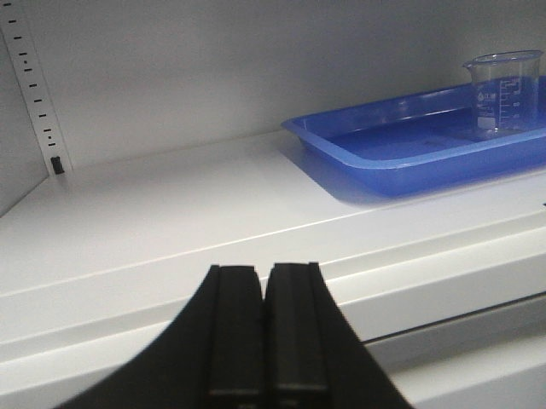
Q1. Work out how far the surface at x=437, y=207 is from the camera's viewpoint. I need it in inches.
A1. 11.2 inches

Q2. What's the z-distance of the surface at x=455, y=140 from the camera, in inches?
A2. 16.8 inches

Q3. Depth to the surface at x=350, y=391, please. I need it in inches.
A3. 2.7 inches

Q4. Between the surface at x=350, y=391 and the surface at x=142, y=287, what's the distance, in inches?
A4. 8.0 inches

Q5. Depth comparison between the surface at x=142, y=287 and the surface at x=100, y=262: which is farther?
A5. the surface at x=100, y=262

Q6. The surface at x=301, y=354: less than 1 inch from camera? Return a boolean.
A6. false

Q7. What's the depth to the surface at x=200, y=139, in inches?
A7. 24.4 inches

